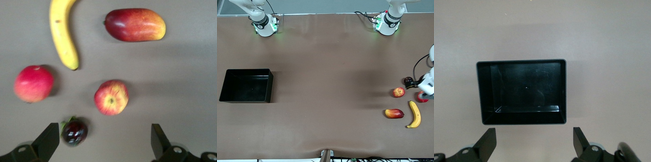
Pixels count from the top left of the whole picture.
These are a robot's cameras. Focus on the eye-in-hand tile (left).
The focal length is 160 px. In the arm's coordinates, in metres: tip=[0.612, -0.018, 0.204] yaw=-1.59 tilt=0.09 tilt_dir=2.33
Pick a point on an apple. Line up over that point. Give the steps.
Apple: pixel (111, 97)
Where the gripper would land: (114, 92)
Offset right in the picture ≈ -0.007 m
Offset up in the picture ≈ -0.009 m
Picture right, in the arm's axes = (cos(yaw), sin(yaw)) = (cos(-1.59), sin(-1.59)) = (-0.019, -1.000)
Picture up, in the arm's axes = (-sin(yaw), cos(yaw)) = (1.000, -0.019)
Move = offset right × picture right + offset up × picture up = -0.007 × (-0.019, -1.000) + (-0.009) × (1.000, -0.019) = (-0.009, 0.007) m
Target = tip + move = (0.612, -0.018) + (-0.009, 0.007) = (0.603, -0.011) m
Distance to move = √((-0.009)² + 0.007²) = 0.011 m
Lined up to begin with (within 0.02 m)? 0.011 < 0.02, so yes
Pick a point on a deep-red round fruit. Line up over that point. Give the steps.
Deep-red round fruit: pixel (33, 83)
Where the gripper would land: (114, 92)
Offset right in the picture ≈ -0.162 m
Offset up in the picture ≈ 0.022 m
Picture right, in the arm's axes = (cos(yaw), sin(yaw)) = (cos(-1.59), sin(-1.59)) = (-0.019, -1.000)
Picture up, in the arm's axes = (-sin(yaw), cos(yaw)) = (1.000, -0.019)
Move = offset right × picture right + offset up × picture up = -0.162 × (-0.019, -1.000) + 0.022 × (1.000, -0.019) = (0.025, 0.162) m
Target = tip + move = (0.612, -0.018) + (0.025, 0.162) = (0.637, 0.144) m
Distance to move = √(0.025² + 0.162²) = 0.164 m
Lined up to begin with (within 0.02 m)? 0.164 ≥ 0.02, so no
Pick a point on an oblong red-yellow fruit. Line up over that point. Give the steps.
Oblong red-yellow fruit: pixel (135, 24)
Where the gripper would land: (114, 92)
Offset right in the picture ≈ 0.041 m
Offset up in the picture ≈ 0.131 m
Picture right, in the arm's axes = (cos(yaw), sin(yaw)) = (cos(-1.59), sin(-1.59)) = (-0.019, -1.000)
Picture up, in the arm's axes = (-sin(yaw), cos(yaw)) = (1.000, -0.019)
Move = offset right × picture right + offset up × picture up = 0.041 × (-0.019, -1.000) + 0.131 × (1.000, -0.019) = (0.130, -0.043) m
Target = tip + move = (0.612, -0.018) + (0.130, -0.043) = (0.742, -0.061) m
Distance to move = √(0.130² + (-0.043)²) = 0.137 m
Lined up to begin with (within 0.02 m)? 0.137 ≥ 0.02, so no
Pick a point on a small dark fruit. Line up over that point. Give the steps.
Small dark fruit: pixel (74, 131)
Where the gripper would land: (114, 92)
Offset right in the picture ≈ -0.094 m
Offset up in the picture ≈ -0.097 m
Picture right, in the arm's axes = (cos(yaw), sin(yaw)) = (cos(-1.59), sin(-1.59)) = (-0.019, -1.000)
Picture up, in the arm's axes = (-sin(yaw), cos(yaw)) = (1.000, -0.019)
Move = offset right × picture right + offset up × picture up = -0.094 × (-0.019, -1.000) + (-0.097) × (1.000, -0.019) = (-0.095, 0.096) m
Target = tip + move = (0.612, -0.018) + (-0.095, 0.096) = (0.517, 0.078) m
Distance to move = √((-0.095)² + 0.096²) = 0.135 m
Lined up to begin with (within 0.02 m)? 0.135 ≥ 0.02, so no
